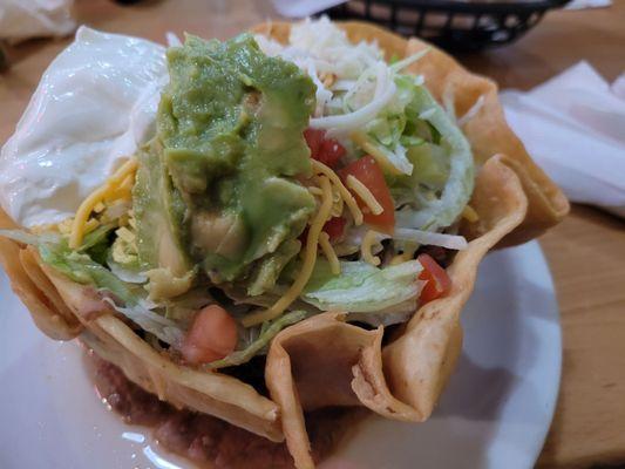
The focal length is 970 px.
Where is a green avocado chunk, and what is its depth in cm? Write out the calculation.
Position in the image: (229, 158)
Edge pixels: (226, 280), (233, 39)
Size in the image = sqrt((233 - 226)**2 + (280 - 39)**2) = 241 px
Physical size ~ 6.9 cm
Distance = focal length * physical size / size in the image = 970 * 6.9 / 241 = 27.8 cm
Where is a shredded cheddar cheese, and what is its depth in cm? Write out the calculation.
Position in the image: (306, 260)
Edge pixels: (255, 325), (328, 178)
Size in the image = sqrt((328 - 255)**2 + (325 - 178)**2) = 164 px
Physical size ~ 4.9 cm
Distance = focal length * physical size / size in the image = 970 * 4.9 / 164 = 29.0 cm
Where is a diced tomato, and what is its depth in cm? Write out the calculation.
Position in the image: (375, 189)
Edge pixels: (358, 160), (391, 232)
Size in the image = sqrt((391 - 358)**2 + (232 - 160)**2) = 79 px
Physical size ~ 2.6 cm
Distance = focal length * physical size / size in the image = 970 * 2.6 / 79 = 31.9 cm
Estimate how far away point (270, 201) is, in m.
0.277
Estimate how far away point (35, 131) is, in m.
0.313
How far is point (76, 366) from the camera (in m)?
0.323
